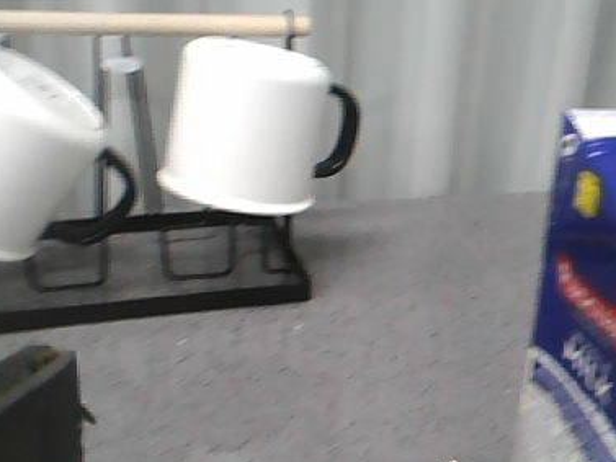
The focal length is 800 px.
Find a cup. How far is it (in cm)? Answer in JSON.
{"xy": [249, 98], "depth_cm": 43.0}
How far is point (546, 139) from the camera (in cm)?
73.1
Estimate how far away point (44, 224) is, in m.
0.445
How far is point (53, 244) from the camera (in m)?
0.565
